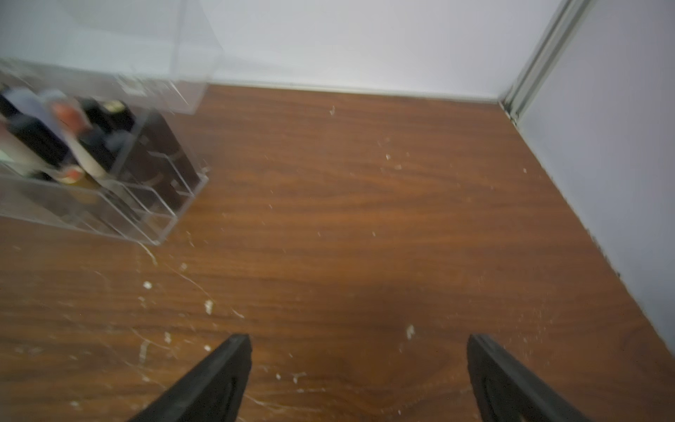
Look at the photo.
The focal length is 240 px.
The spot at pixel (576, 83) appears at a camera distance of 13.4 inches.
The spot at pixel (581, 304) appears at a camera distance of 9.2 inches.
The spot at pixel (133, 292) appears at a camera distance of 8.1 inches.
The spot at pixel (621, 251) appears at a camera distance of 11.1 inches.
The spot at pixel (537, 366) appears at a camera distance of 7.7 inches.
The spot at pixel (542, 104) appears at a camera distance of 15.6 inches.
